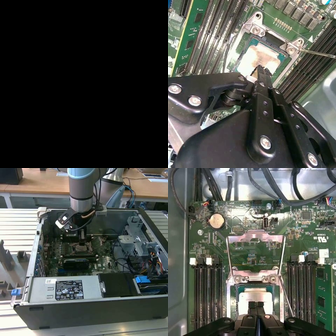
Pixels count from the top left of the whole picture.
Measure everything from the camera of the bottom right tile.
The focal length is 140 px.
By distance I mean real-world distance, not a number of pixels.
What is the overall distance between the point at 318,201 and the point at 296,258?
8.9 centimetres

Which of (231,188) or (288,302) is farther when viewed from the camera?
(231,188)

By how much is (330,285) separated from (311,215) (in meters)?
0.096

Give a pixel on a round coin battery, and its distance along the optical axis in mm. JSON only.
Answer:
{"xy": [216, 221], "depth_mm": 185}

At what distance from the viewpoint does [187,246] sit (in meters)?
0.187

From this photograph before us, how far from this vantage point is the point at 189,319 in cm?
18.0

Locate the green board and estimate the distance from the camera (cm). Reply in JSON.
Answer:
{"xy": [252, 255], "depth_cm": 18.8}

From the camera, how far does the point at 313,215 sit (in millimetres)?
194

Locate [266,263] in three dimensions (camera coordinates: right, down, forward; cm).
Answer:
(2.0, 1.5, 18.8)

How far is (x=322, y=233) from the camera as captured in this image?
0.192m

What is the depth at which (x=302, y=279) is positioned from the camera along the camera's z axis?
0.608 ft

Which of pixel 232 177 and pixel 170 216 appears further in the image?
pixel 232 177

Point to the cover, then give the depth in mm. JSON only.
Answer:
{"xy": [255, 237], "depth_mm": 180}

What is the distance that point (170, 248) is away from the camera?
15.0cm

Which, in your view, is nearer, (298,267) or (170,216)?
(170,216)

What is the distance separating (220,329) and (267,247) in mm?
121

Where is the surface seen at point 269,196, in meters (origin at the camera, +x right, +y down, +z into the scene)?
(0.026, -0.082, 0.207)

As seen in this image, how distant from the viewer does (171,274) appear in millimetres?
151

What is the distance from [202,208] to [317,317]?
0.656 feet

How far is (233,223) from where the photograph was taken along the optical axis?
0.627 feet
